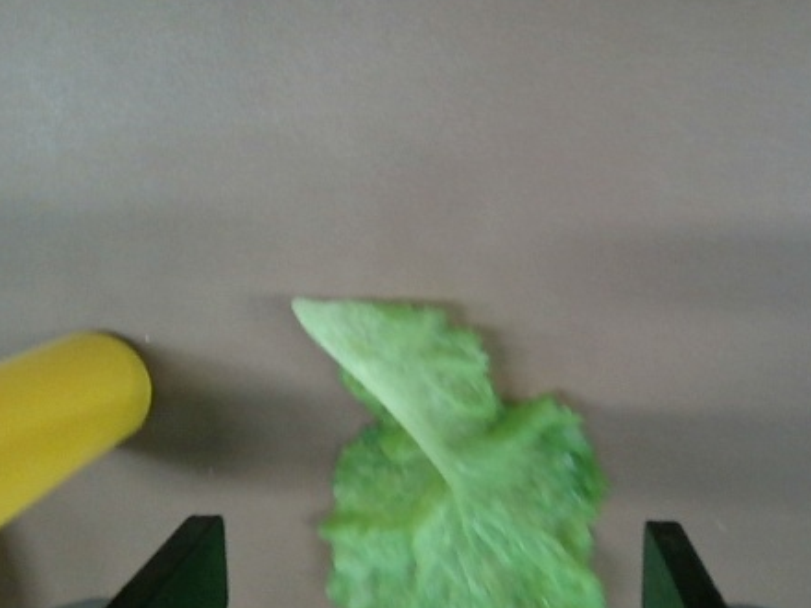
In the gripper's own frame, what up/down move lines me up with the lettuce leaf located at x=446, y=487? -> 0.032 m down
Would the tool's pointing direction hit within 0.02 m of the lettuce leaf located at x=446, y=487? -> no
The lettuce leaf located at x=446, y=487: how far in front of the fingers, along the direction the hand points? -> 0.104 m
